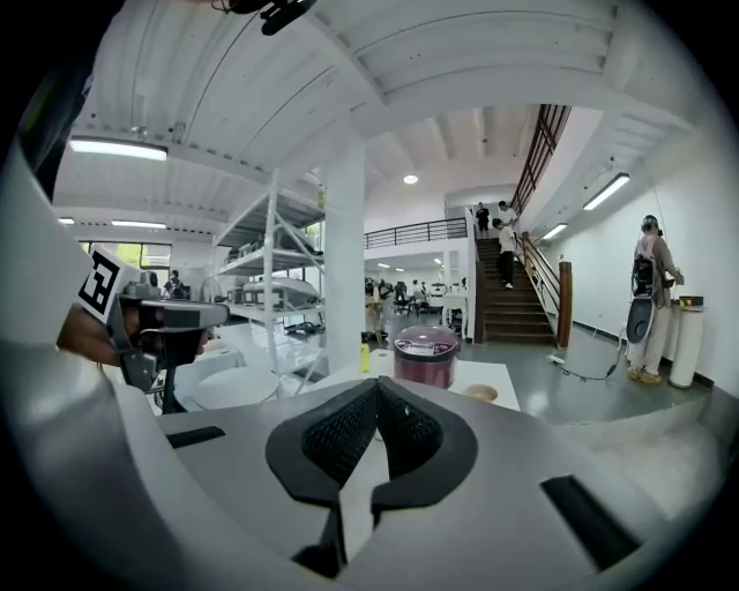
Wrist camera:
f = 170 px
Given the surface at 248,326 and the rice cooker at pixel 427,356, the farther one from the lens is the surface at 248,326.
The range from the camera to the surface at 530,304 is 8.8 feet.
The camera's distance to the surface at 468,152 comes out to 17.4 feet.
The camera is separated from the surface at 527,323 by 7.9 feet.
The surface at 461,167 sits 19.2 feet from the camera.
